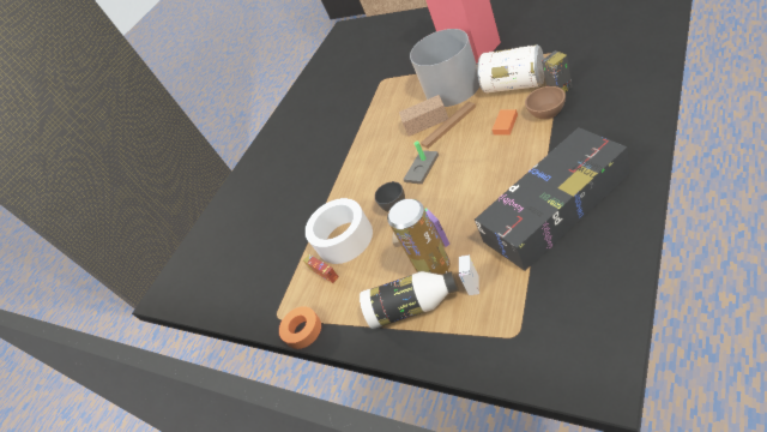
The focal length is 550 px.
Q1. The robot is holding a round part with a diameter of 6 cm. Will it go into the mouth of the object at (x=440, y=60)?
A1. yes

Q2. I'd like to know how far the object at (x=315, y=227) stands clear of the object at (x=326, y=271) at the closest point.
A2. ~1 cm

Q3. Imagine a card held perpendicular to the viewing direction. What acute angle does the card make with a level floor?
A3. ~48°

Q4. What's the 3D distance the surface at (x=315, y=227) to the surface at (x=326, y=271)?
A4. ~10 cm

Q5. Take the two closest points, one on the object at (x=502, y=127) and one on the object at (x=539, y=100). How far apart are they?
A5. ~2 cm

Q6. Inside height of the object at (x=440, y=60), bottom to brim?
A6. ~9 cm

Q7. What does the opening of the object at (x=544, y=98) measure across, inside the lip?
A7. ~6 cm

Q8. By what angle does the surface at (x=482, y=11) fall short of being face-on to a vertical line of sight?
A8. ~90°

